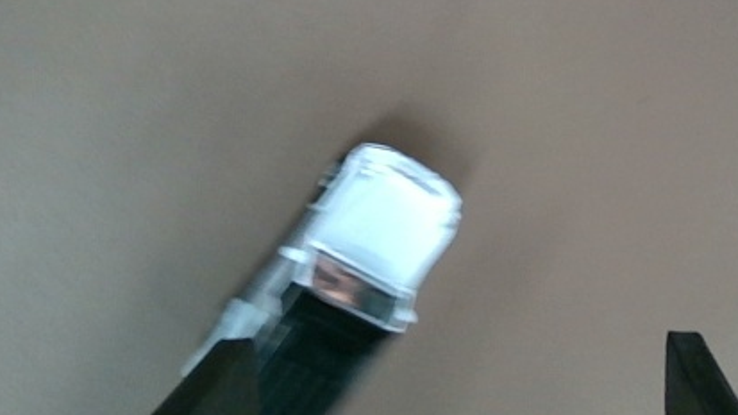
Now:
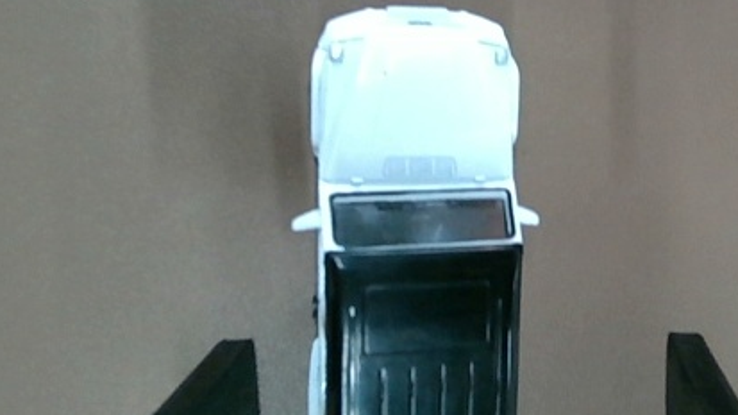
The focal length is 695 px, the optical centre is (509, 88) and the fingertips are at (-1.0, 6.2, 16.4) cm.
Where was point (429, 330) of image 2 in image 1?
[323, 353]
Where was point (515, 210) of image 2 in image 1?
[401, 310]
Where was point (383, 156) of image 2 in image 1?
[356, 242]
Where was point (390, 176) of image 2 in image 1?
[353, 255]
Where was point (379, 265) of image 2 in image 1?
[321, 306]
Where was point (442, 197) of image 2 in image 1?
[370, 282]
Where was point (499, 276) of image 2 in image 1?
[373, 343]
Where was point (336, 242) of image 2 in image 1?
[310, 280]
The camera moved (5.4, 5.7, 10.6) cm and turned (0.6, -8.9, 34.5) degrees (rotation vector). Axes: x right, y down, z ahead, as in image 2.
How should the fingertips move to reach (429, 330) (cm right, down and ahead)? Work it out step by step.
In image 1: (323, 353)
Lens distortion: small
Corrected for the turn = (323, 353) rotated by (-0.6, 8.9, -34.5) degrees = (610, 385)
Parallax in x = 610 - 429 = 181 px
Pixels from centre = 610 - 509 = 101 px
Depth = (focal length * move right - pixels from centre * move ahead) / parallax = (695 * 5.4 - 101 * 10.6) / 181 = (3753 - 1070.6) / 181 = 2682.4 / 181 = 14.8 cm
Right of the camera = (x - centre x) * depth / focal length = (429 - 509) * 14.8 / 695 = -1.7 cm
Down from the camera = (y - centre y) * depth / focal length = (330 - 88) * 14.8 / 695 = 5.2 cm
From the fingertips = (right, down, depth) - fingertips = (-1.7, 5.2, 14.8) - (-1.0, 6.2, 16.4) = (-0.7, -1.0, -1.6) cm
If I closed now, would that point be between the fingertips? maybe
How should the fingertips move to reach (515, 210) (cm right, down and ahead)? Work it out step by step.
In image 1: (401, 310)
Lens distortion: small
Corrected for the turn = (401, 310) rotated by (-0.6, 8.9, -34.5) degrees = (651, 309)
Parallax in x = 651 - 515 = 136 px
Pixels from centre = 651 - 509 = 142 px
Depth = (focal length * move right - pixels from centre * move ahead) / parallax = (695 * 5.4 - 142 * 10.6) / 136 = (3753 - 1505.2) / 136 = 2247.8 / 136 = 16.5 cm
Right of the camera = (x - centre x) * depth / focal length = (515 - 509) * 16.5 / 695 = 0.1 cm
Down from the camera = (y - centre y) * depth / focal length = (210 - 88) * 16.5 / 695 = 2.9 cm
From the fingertips = (right, down, depth) - fingertips = (0.1, 2.9, 16.5) - (-1.0, 6.2, 16.4) = (1.1, -3.3, 0.1) cm
If I closed now, would that point be between the fingertips? no
